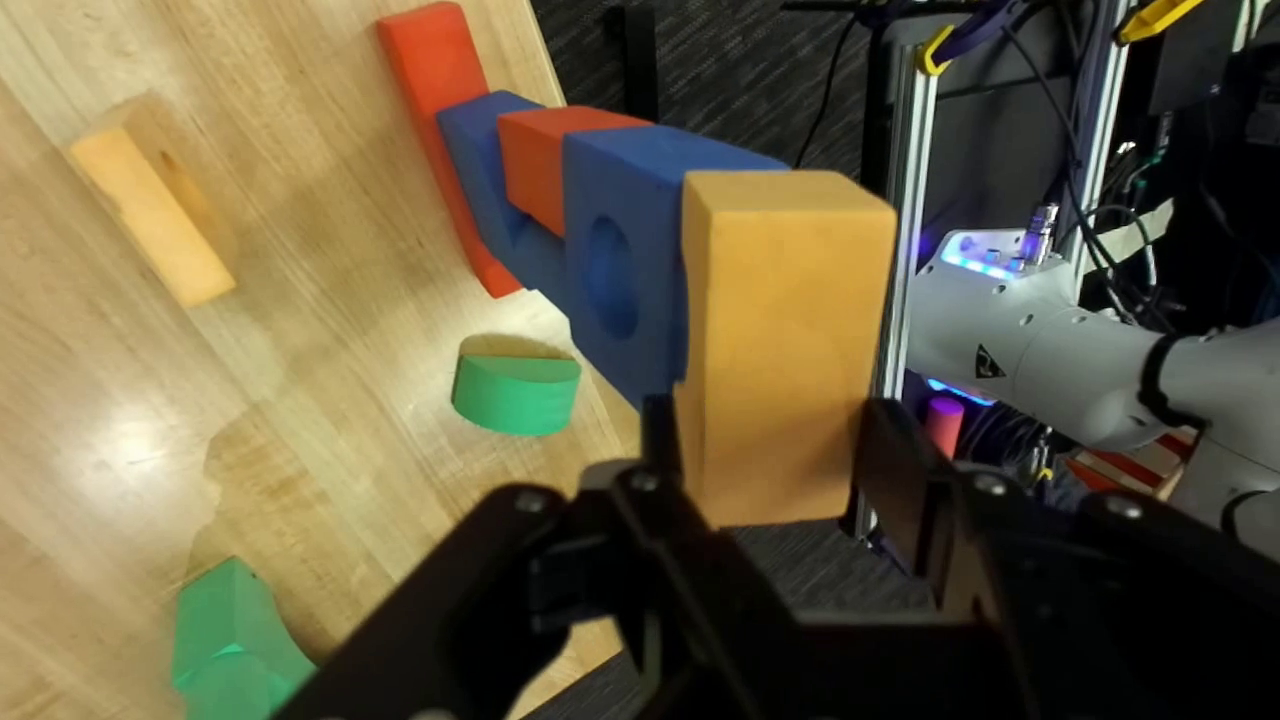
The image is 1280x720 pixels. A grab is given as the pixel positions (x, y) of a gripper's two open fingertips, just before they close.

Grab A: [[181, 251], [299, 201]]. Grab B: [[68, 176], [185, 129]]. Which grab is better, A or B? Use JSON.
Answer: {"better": "B", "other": "finger_hits_object"}

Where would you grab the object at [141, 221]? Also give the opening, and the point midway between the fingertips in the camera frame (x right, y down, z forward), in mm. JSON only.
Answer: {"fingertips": [[112, 227], [212, 182]], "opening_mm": 45, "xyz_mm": [-211, -69, 324]}

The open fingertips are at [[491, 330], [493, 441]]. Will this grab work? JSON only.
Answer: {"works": true}

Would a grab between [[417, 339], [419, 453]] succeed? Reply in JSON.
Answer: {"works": false, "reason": "misses"}

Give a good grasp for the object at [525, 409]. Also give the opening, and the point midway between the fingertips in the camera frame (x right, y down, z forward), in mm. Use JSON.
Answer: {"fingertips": [[452, 388], [584, 378]], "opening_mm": 89, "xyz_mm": [-78, 15, 480]}

